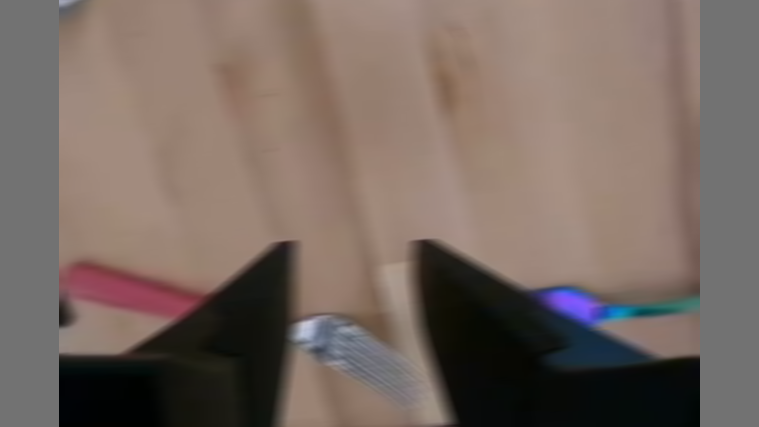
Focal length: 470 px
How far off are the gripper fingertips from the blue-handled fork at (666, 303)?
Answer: approximately 16.7 centimetres
